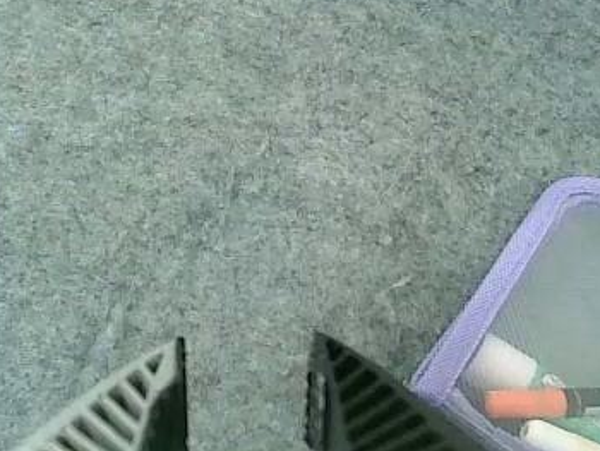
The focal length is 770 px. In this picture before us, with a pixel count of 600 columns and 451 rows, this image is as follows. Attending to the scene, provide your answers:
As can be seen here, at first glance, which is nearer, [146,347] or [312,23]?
[146,347]

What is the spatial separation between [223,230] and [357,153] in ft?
0.218

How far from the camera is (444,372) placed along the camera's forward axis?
0.273m

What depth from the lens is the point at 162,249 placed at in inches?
11.40

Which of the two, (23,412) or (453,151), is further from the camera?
(453,151)

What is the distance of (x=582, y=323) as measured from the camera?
312 mm

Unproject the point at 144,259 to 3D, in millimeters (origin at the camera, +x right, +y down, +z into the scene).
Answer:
(-58, 13, 287)

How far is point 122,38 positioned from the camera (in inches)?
12.62

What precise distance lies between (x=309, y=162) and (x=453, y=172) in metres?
0.061

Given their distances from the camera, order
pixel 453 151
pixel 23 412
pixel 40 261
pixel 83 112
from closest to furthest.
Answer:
pixel 23 412 < pixel 40 261 < pixel 83 112 < pixel 453 151

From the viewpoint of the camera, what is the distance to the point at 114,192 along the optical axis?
294mm

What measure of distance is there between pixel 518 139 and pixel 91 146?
0.589 feet

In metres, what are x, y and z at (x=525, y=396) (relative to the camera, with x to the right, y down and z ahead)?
(0.080, 0.061, 0.281)

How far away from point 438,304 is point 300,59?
0.390ft

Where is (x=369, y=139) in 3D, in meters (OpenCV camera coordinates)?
(0.029, -0.036, 0.325)

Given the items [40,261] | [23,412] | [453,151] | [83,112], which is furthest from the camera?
[453,151]

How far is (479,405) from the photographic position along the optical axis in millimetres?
275

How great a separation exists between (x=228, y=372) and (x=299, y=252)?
0.055m

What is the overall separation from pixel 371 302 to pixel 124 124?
0.120m

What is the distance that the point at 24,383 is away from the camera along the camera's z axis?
0.261 m

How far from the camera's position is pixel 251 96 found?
32.2 centimetres

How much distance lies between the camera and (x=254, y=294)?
0.952ft
